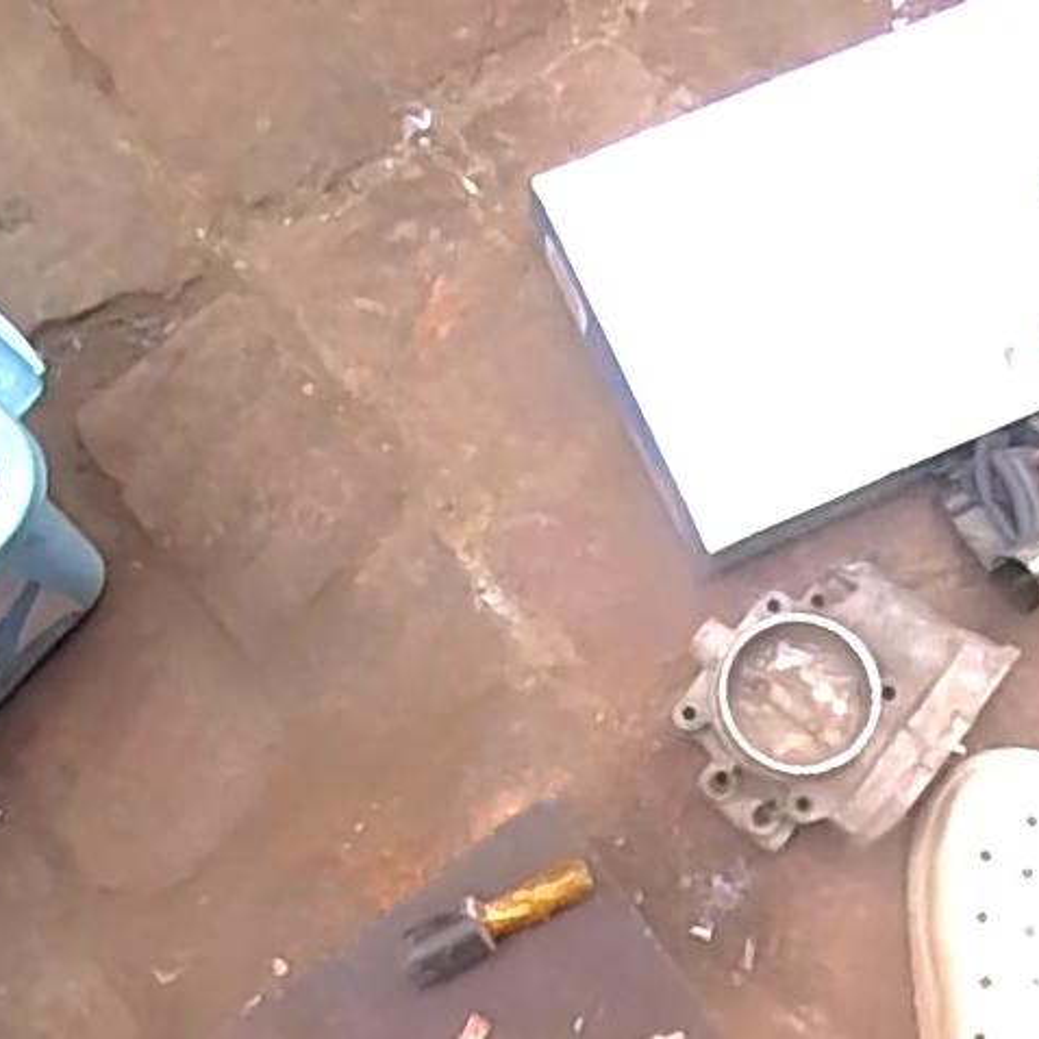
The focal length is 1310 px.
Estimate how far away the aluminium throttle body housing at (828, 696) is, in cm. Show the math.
Edge pixels: (894, 582), (741, 831)
True size across the line of sight: about 12.9 cm
Size in the image = sqrt((894 - 741)^2 + (831 - 582)^2) = 292 px
Depth = focal length * true size / size in the image = 1310 * 12.9 / 292 = 57.9 cm
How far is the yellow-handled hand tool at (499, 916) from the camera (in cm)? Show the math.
Edge pixels: (405, 967), (589, 865)
True size across the line of sight: about 8.3 cm
Size in the image = sqrt((589 - 405)^2 + (967 - 865)^2) = 210 px
Depth = focal length * true size / size in the image = 1310 * 8.3 / 210 = 51.8 cm
